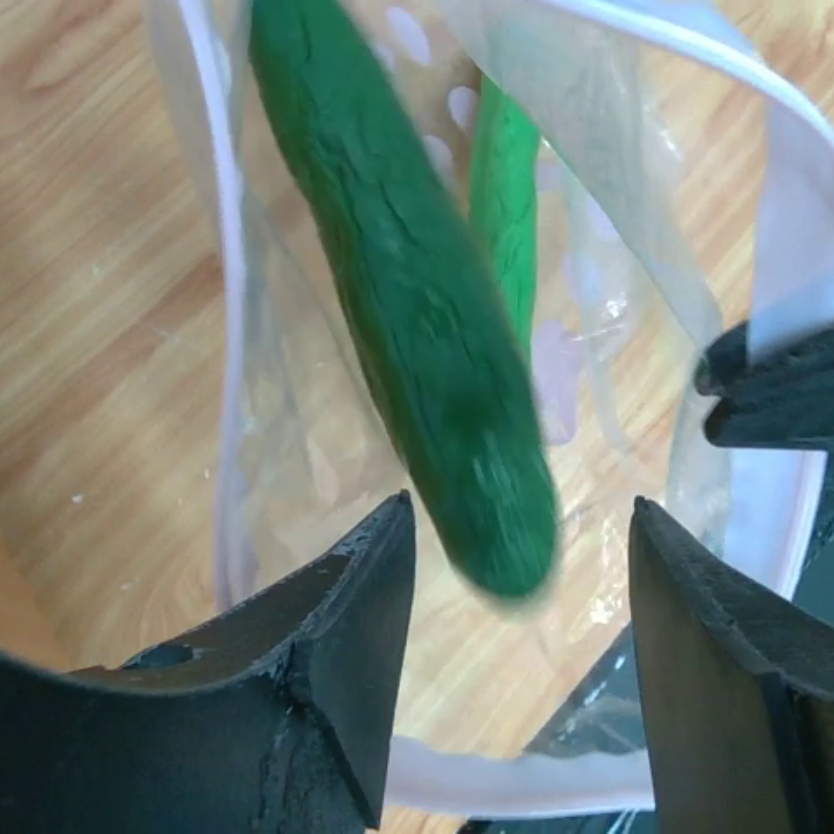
**Question:** How far is the green cucumber at (442,357) from the end of the gripper fingers?
1: 1.8 centimeters
2: 0.5 centimeters
3: 3.5 centimeters
4: 1.0 centimeters
**Answer:** 3: 3.5 centimeters

**Question:** Give the distance from the end effector fingertips to the bag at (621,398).
1: 6.9 centimeters
2: 13.2 centimeters
3: 25.1 centimeters
**Answer:** 3: 25.1 centimeters

